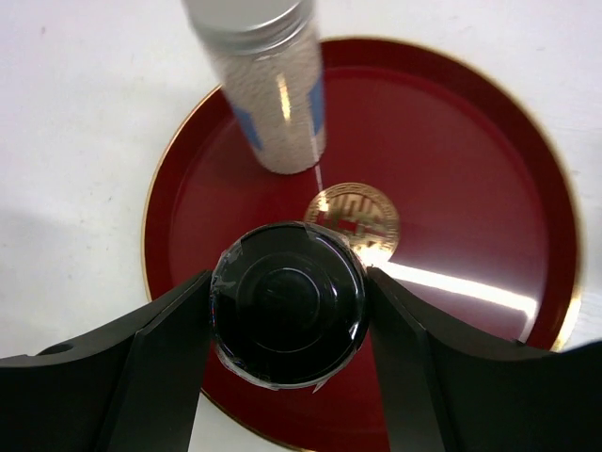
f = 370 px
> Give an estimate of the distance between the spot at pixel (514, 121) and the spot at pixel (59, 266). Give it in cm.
36.9cm
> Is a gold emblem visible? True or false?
true
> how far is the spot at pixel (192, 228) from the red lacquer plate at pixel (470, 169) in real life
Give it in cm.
21.9cm
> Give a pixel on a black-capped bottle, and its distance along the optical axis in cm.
(289, 298), 12.6cm
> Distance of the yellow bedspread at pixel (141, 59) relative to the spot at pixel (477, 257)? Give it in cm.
can't see any yellow bedspread
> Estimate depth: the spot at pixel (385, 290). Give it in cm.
11.4cm
